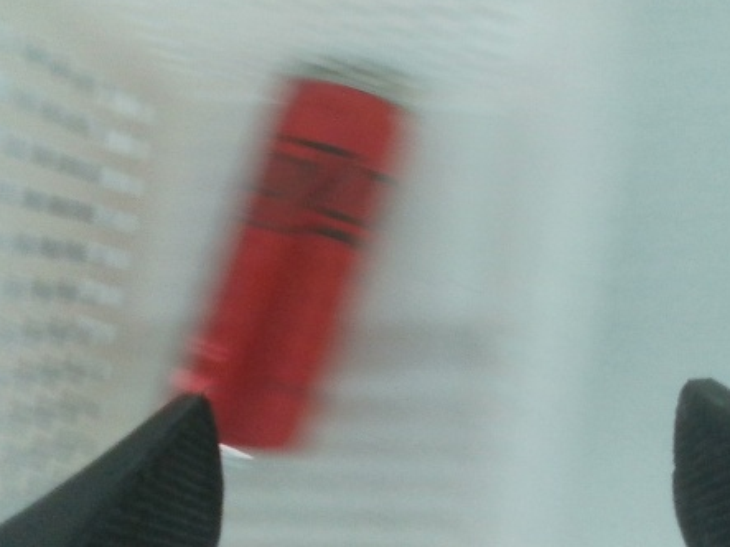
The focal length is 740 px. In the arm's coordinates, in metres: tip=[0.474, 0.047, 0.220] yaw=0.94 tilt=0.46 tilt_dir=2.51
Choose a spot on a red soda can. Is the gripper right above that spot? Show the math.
Red soda can: at (300, 259)
Going straight down, the gripper lands at: (440, 357)
Error right in the image ≈ -0.049 m
Error up in the image ≈ 0.041 m
Image right, in the arm's axes = (cos(yaw), sin(yaw)) = (cos(0.94), sin(0.94)) = (0.590, 0.808)
Image up, in the arm's axes = (-sin(yaw), cos(yaw)) = (-0.808, 0.590)
Move = error right · image right + error up · image up = -0.049 · (0.590, 0.808) + 0.041 · (-0.808, 0.590) = (-0.062, -0.015) m
New position = tip + move = (0.474, 0.047) + (-0.062, -0.015) = (0.412, 0.032) m
Distance to move = √((-0.062)² + (-0.015)²) = 0.064 m
Lined up (within 0.02 m)? 0.064 ≥ 0.02, so no
